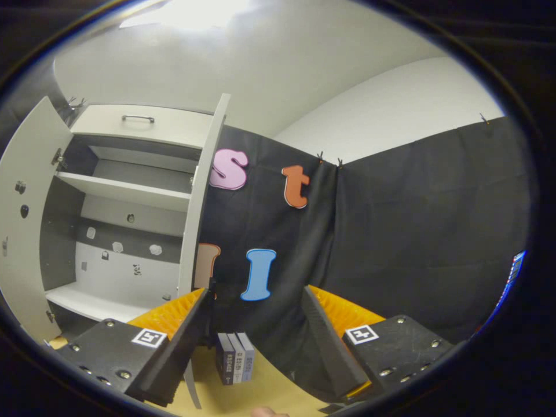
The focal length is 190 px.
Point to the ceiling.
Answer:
(183,14)

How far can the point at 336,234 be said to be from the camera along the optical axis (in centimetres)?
92.1

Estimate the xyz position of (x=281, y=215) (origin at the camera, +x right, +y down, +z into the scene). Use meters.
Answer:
(0.018, 0.039, 0.883)

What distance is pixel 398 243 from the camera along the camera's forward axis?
65.4 centimetres

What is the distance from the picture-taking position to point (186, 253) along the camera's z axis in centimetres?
40.2

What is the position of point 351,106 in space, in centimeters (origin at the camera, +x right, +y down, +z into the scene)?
(61.9, -91.2, 119.2)

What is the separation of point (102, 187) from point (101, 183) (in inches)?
2.33

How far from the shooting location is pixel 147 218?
58.1 centimetres

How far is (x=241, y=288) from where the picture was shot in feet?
2.555

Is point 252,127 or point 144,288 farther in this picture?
point 252,127

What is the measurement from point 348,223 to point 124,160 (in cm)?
107.4

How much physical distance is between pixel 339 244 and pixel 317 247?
117mm

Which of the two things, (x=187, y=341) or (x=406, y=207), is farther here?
(x=406, y=207)

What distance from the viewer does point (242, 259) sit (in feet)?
2.599

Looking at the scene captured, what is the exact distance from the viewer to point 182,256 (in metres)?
0.396

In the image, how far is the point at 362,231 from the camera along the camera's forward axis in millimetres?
812

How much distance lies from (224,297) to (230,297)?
0.100ft
